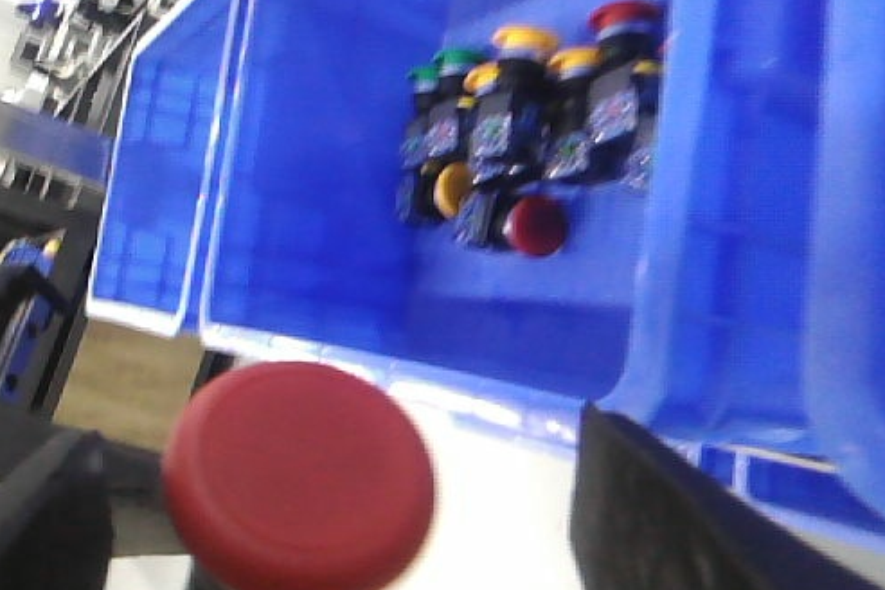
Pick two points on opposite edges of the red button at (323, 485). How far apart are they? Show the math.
True size ≈ 3.7 cm
Opposite edges: (166, 485), (432, 485)
Size in the image = 432 - 166 = 266 px
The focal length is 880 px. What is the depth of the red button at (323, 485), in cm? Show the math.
Distance = focal length · true size / size in the image = 880 · 3.7 / 266 = 12.2 cm
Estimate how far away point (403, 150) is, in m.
0.659
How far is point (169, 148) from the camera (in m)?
1.026
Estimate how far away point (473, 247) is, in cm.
57.7
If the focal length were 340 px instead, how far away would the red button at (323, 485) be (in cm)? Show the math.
Distance = focal length · true size / size in the image = 340 · 3.7 / 266 = 4.7 cm
